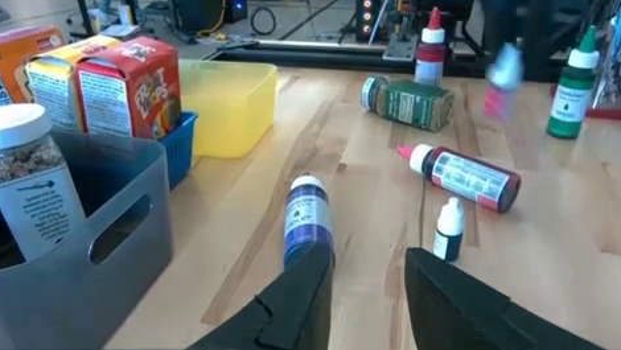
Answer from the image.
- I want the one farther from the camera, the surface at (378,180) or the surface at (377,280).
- The surface at (378,180).
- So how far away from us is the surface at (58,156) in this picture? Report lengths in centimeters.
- About 28.6 cm.
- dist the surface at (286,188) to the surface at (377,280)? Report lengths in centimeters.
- About 14.8 cm.
